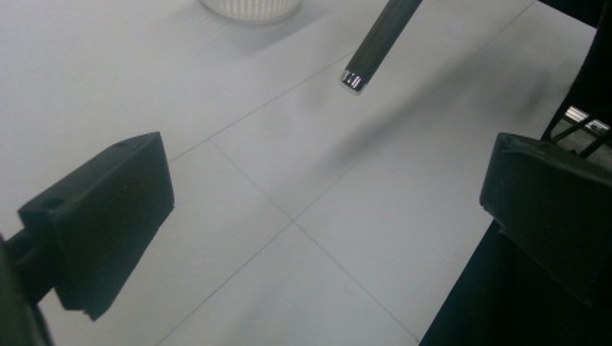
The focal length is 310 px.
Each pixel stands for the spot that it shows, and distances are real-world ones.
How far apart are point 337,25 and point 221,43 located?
136 millimetres

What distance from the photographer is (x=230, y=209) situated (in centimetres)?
21.4

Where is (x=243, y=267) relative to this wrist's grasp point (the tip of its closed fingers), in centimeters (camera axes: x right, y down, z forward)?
(-4.4, 6.3, 8.7)

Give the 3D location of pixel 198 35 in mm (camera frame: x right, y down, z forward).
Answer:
(-105, -135, 305)

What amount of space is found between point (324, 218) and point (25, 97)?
240 millimetres

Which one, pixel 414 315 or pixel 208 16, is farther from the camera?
pixel 208 16

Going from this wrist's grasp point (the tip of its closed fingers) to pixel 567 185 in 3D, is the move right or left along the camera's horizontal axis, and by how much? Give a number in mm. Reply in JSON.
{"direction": "right", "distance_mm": 49}

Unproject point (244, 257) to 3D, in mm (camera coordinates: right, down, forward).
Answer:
(-39, 53, 198)

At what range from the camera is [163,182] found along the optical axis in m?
0.08

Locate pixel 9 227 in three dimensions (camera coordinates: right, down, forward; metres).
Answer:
(-0.174, 0.032, 0.183)

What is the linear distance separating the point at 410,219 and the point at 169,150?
7.35 inches

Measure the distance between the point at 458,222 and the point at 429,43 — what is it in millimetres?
234

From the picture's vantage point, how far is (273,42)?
0.32 meters

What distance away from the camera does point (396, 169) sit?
0.26 m

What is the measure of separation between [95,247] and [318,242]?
0.533 ft

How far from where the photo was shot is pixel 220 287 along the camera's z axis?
18.6 cm

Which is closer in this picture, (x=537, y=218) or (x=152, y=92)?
(x=537, y=218)

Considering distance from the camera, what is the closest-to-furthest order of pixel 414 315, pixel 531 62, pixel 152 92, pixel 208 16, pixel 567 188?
pixel 567 188 → pixel 414 315 → pixel 152 92 → pixel 208 16 → pixel 531 62

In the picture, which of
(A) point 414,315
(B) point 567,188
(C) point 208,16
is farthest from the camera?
(C) point 208,16

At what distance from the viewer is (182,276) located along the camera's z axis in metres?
0.19

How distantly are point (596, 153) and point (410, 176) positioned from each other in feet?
4.27

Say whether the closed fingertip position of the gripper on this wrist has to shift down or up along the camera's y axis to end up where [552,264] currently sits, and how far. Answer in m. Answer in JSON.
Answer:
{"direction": "down", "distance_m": 0.025}

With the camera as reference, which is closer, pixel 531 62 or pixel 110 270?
pixel 110 270

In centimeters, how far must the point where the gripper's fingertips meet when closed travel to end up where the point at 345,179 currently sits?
13.9

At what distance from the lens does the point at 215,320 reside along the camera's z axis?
176mm

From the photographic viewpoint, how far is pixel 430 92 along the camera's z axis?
321 millimetres

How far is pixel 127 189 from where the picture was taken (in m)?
0.07
